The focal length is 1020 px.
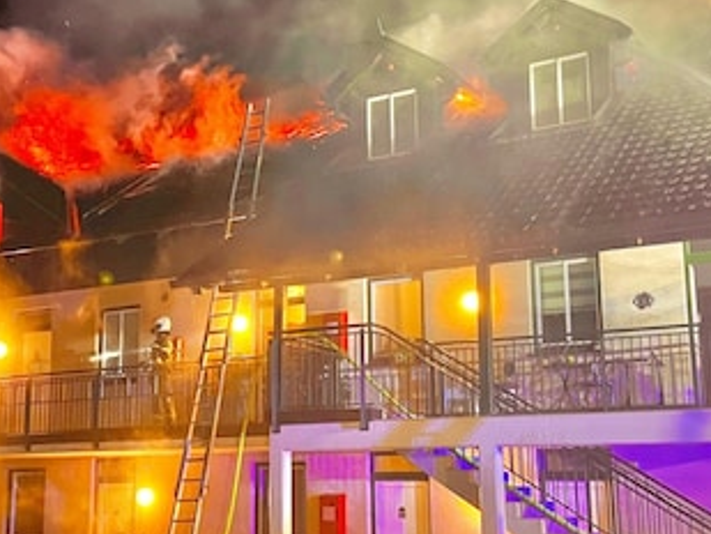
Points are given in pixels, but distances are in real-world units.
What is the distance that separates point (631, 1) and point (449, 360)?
771 centimetres

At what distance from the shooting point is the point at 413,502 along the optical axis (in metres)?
15.5

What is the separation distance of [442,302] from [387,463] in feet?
8.58

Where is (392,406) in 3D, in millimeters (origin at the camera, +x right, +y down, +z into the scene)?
(471, 1807, 13310)

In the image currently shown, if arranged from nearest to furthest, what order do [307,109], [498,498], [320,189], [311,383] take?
[498,498] < [311,383] < [320,189] < [307,109]

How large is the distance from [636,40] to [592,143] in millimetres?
2942

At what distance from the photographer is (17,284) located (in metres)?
20.3

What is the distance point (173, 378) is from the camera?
16.2 m

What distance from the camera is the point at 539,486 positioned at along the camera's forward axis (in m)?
13.1

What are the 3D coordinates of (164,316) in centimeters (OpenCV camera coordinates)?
(-334, 86, 1771)

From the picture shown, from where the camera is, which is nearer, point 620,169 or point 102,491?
point 620,169

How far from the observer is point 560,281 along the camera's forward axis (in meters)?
14.6

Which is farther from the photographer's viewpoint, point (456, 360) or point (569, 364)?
point (456, 360)

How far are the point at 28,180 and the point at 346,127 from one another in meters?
8.84

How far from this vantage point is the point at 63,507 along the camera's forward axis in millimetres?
18472

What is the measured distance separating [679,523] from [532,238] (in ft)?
13.6

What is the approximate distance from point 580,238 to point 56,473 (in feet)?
37.7

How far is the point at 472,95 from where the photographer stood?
1645 cm

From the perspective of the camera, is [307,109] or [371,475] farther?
[307,109]

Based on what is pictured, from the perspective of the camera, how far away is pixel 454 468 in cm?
1276

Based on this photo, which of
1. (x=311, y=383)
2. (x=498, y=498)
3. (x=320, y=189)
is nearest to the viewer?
(x=498, y=498)

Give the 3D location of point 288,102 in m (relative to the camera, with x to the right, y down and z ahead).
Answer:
(-1.36, -3.32, 20.71)

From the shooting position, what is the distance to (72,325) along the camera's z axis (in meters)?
19.3
